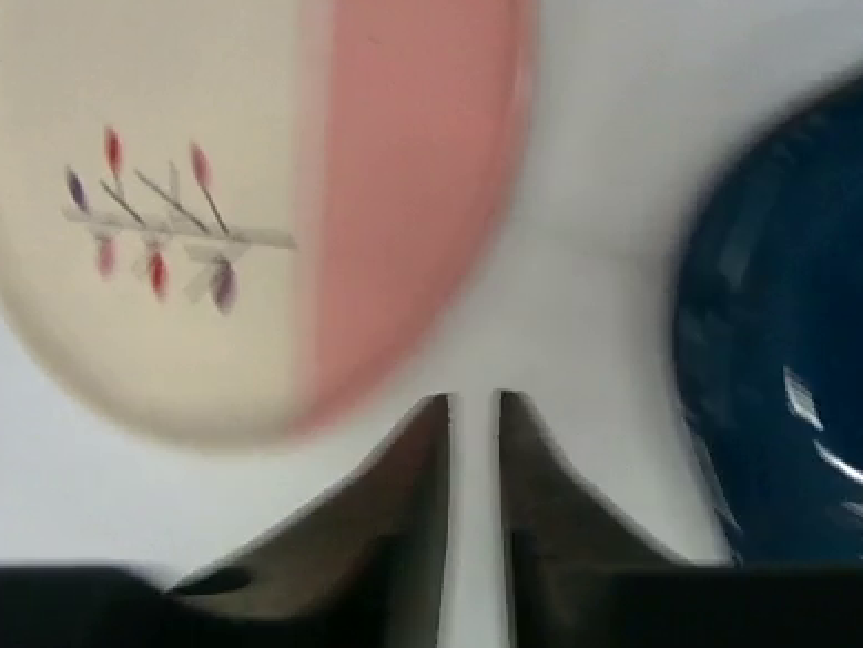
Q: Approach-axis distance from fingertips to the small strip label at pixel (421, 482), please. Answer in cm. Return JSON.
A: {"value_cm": null}
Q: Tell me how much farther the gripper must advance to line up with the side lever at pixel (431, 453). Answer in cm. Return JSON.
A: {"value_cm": null}
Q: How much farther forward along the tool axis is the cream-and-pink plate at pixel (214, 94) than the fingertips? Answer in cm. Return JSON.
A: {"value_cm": 13.3}
